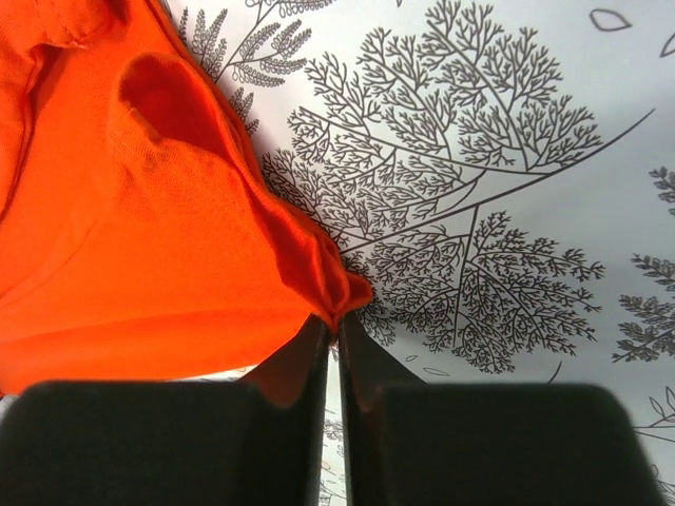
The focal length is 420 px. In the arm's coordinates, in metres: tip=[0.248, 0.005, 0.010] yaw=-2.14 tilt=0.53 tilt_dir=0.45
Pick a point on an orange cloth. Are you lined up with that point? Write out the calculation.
Orange cloth: pixel (155, 264)
Where the gripper would land: (338, 305)
Offset right in the image ≈ -0.078 m
Offset up in the image ≈ 0.001 m
Image right, in the arm's axes = (cos(yaw), sin(yaw)) = (cos(-2.14), sin(-2.14)) = (-0.539, -0.842)
Image up, in the arm's axes = (-sin(yaw), cos(yaw)) = (0.842, -0.539)
Move = offset right × image right + offset up × image up = -0.078 × (-0.539, -0.842) + 0.001 × (0.842, -0.539) = (0.043, 0.065) m
Target = tip + move = (0.248, 0.005) + (0.043, 0.065) = (0.291, 0.070) m
Distance to move = √(0.043² + 0.065²) = 0.078 m
Lined up (within 0.02 m)? 0.078 ≥ 0.02, so no
